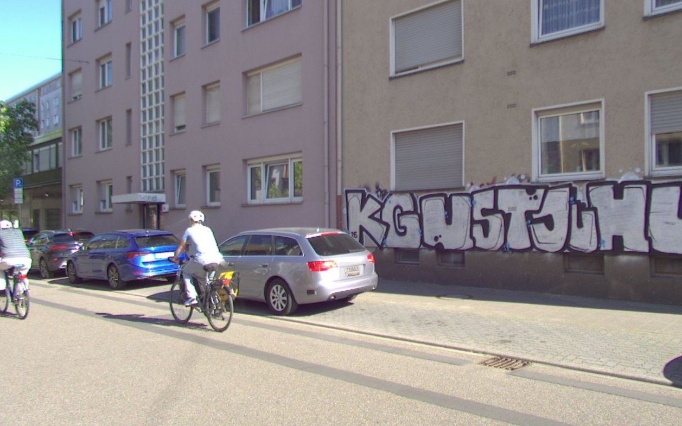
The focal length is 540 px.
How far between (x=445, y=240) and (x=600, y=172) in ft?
11.9

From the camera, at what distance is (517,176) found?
35.9 feet

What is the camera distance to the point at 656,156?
9.22 meters

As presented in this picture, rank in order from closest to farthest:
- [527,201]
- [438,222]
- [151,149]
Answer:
[527,201] → [438,222] → [151,149]

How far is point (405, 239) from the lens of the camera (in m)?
13.0

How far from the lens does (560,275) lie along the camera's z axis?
1033 cm

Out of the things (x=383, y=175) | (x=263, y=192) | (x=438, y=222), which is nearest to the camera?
(x=438, y=222)

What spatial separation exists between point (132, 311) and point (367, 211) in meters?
6.02

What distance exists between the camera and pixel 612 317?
801 centimetres

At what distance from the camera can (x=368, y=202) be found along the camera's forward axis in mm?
13749

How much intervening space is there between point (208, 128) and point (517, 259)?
12016 millimetres

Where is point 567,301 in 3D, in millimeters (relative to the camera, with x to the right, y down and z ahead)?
(4154, 1581, 9672)

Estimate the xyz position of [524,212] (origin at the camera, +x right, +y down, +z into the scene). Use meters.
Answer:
(3.74, -0.01, 10.83)

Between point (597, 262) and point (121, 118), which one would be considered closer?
point (597, 262)

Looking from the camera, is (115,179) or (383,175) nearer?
(383,175)

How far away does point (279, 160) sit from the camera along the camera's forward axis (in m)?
16.5

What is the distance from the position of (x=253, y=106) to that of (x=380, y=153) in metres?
5.79

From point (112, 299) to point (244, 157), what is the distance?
21.2 feet

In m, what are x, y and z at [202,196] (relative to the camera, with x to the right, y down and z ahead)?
(-4.84, -0.56, 19.30)

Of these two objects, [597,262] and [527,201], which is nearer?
[597,262]

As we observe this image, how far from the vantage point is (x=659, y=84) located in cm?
907

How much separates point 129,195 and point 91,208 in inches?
143

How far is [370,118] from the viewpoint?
45.1ft
